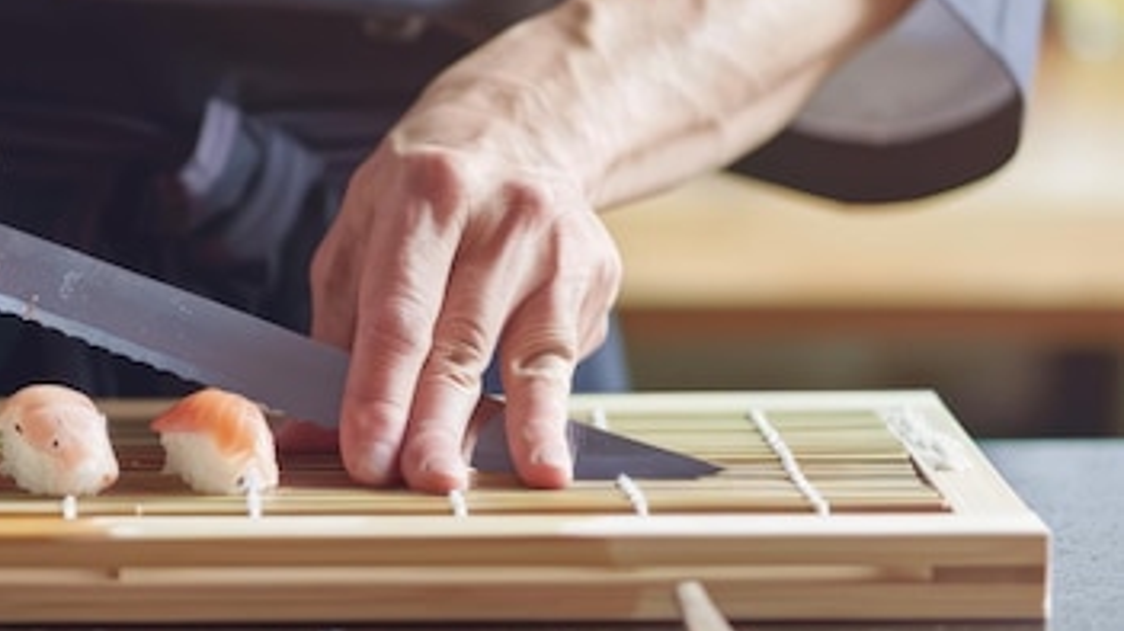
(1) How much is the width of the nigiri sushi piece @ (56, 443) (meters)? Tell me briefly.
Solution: It measures about 0.03m.
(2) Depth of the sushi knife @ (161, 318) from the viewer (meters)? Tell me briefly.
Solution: Somewhere near 1.33m.
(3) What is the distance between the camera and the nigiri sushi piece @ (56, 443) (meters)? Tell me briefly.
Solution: The depth is 1.27m.
